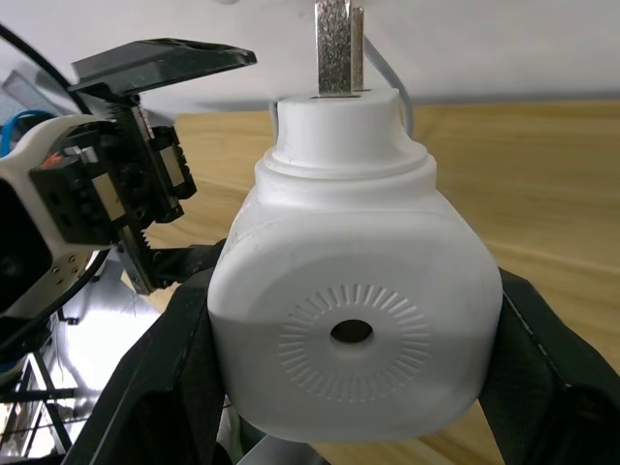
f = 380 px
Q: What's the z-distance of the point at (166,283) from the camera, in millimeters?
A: Approximately 171mm.
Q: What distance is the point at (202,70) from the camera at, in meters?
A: Approximately 0.115m.
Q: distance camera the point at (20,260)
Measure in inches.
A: Approximately 5.5in.
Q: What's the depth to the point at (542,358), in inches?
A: Approximately 2.4in.
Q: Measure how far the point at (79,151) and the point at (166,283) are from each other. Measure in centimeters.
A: Approximately 6.5cm.
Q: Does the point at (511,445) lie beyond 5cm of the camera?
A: Yes.
